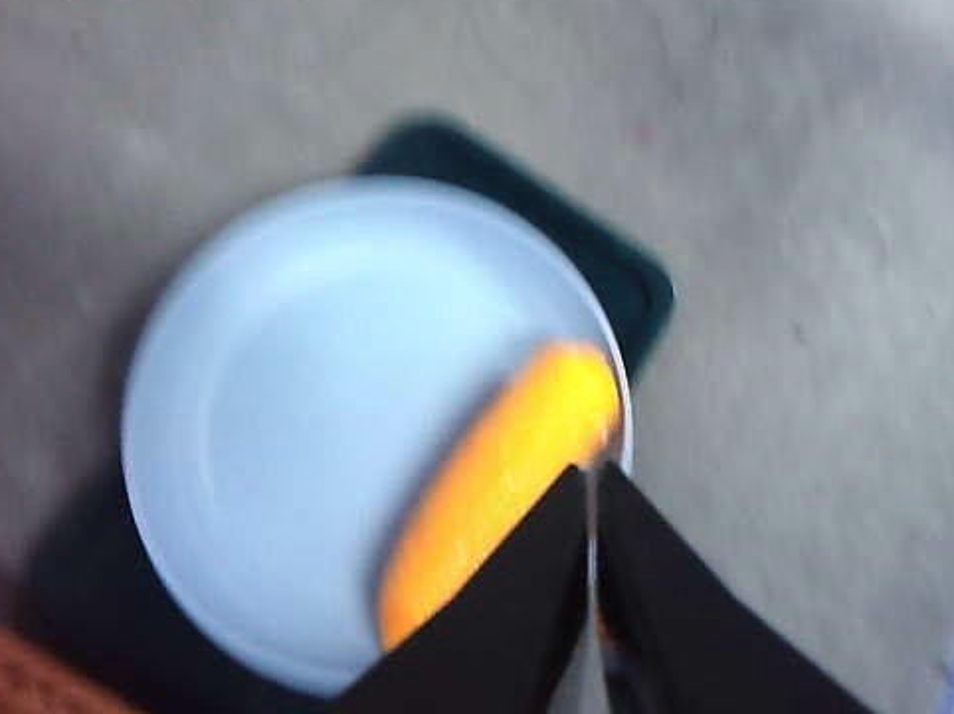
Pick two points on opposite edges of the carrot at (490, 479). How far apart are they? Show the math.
Actual size ≈ 12.9 cm
Opposite edges: (380, 590), (607, 363)
Size in the image = √((607 − 380)² + (590 − 363)²) = 321 px
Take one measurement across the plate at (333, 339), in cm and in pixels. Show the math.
Actual size ≈ 20.2 cm
Opposite edges: (152, 560), (554, 249)
Size in the image = √((554 − 152)² + (560 − 249)²) = 508 px
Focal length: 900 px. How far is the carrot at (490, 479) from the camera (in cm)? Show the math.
Depth = focal length × actual size / size in the image = 900 × 12.9 / 321 = 36.2 cm
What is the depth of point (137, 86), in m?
0.43
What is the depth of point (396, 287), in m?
0.42
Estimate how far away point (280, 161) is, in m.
0.44
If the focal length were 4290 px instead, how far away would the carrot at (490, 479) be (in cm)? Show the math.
Depth = focal length × actual size / size in the image = 4290 × 12.9 / 321 = 172.4 cm
